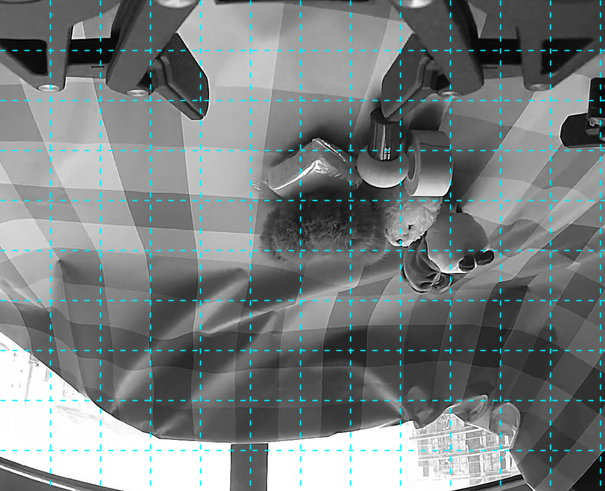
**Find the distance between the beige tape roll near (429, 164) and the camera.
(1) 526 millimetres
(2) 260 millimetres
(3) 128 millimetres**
2

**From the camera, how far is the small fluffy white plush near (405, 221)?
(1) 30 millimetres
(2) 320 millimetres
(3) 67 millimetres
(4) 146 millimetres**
2

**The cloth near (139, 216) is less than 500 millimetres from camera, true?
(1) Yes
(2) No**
1

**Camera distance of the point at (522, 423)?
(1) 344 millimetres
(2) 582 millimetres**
2

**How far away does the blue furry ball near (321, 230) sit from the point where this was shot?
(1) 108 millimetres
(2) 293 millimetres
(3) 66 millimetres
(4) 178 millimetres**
2

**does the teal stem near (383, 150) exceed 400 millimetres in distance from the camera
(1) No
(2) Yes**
1

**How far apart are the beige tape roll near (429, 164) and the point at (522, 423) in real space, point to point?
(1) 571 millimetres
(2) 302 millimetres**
1

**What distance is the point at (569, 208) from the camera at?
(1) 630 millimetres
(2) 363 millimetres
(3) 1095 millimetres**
2

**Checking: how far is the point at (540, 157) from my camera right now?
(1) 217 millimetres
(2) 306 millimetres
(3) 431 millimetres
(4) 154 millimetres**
2

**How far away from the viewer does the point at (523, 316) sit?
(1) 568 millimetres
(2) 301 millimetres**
1

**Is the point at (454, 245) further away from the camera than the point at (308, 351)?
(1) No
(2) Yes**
1

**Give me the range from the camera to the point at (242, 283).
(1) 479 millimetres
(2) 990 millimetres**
1

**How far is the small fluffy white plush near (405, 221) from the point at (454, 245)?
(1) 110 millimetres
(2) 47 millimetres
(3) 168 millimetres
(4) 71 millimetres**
2

